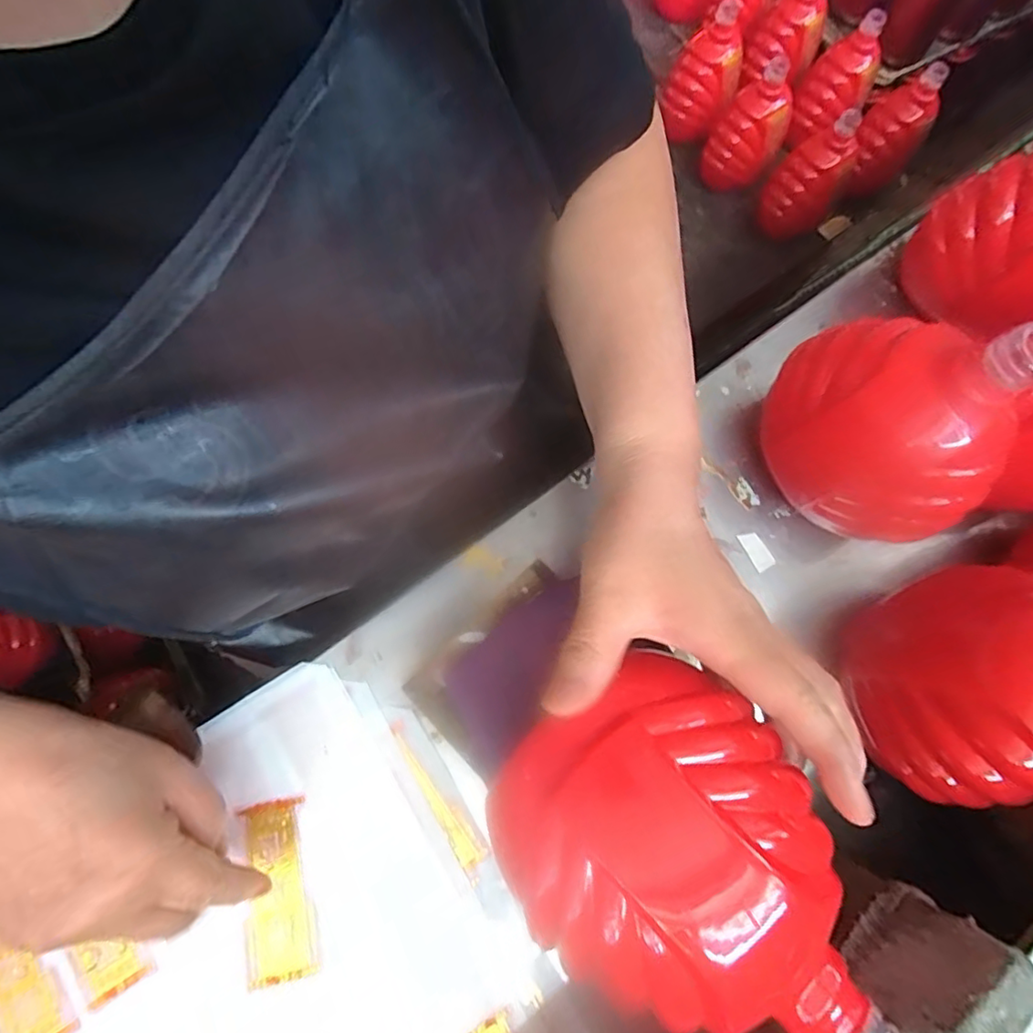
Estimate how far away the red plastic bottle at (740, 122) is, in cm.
78.7
